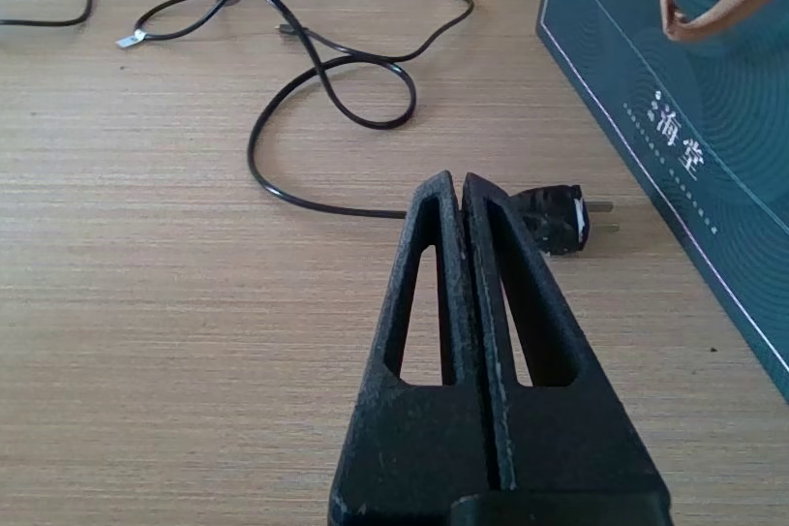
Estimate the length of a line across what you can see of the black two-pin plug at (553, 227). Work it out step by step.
True size ≈ 3.2 cm
Opposite edges: (546, 186), (559, 255)
Size in the image = √((559 - 546)² + (255 - 186)²) = 70 px
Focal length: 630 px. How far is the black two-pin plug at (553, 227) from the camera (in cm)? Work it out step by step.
Distance = focal length · true size / size in the image = 630 · 3.2 / 70 = 28.8 cm
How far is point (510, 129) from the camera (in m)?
0.353
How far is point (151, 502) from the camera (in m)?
0.216
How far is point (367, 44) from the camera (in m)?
0.410
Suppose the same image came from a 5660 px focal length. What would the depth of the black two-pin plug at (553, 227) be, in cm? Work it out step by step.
Distance = focal length · true size / size in the image = 5660 · 3.2 / 70 = 258.7 cm
